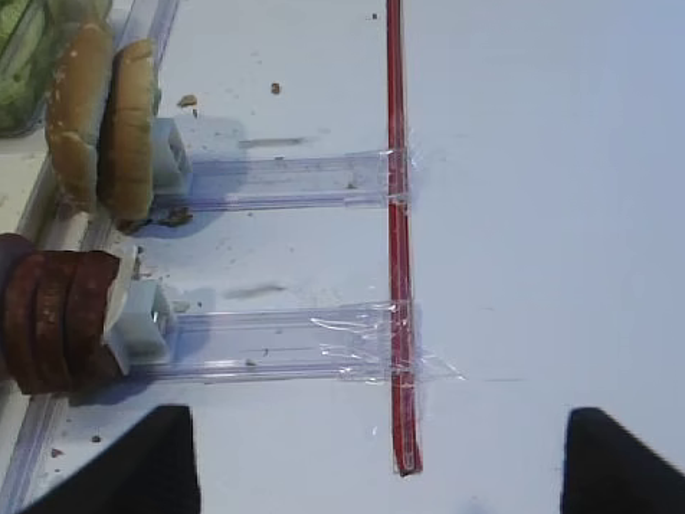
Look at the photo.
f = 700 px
The desk seen at (608,159) lies at roughly 382 mm from the camera.
Along the camera's viewing axis, the surface at (212,439) is 299 mm out.
As far as I can tell, the surface at (199,291) is 347 mm from the camera.
The surface at (308,311) appears at a camera distance of 334 mm.
